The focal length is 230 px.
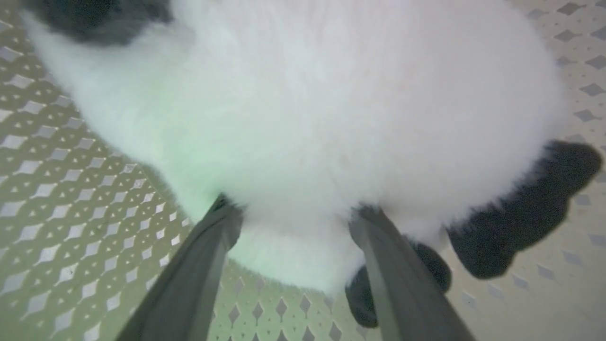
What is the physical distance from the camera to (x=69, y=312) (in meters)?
0.089

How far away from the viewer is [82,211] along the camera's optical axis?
0.109m

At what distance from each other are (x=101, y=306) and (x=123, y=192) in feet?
0.188

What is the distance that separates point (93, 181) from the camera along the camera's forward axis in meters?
0.118

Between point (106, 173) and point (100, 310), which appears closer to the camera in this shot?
point (100, 310)

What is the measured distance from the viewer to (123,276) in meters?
0.112

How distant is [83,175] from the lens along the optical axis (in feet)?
0.371

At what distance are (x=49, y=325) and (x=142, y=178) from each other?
0.080 metres

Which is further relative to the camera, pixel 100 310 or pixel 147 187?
pixel 147 187

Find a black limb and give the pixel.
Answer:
[525, 212]

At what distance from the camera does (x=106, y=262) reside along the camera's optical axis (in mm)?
110

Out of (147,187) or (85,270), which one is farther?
(147,187)

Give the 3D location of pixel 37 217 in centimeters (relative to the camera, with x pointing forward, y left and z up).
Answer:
(9.1, 10.8, -2.2)

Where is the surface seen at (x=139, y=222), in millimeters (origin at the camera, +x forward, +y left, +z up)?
(131, 91, -33)

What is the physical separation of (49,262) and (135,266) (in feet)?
0.117

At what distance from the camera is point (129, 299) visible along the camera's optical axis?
0.353ft

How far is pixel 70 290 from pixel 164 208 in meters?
0.060

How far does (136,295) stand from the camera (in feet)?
0.365
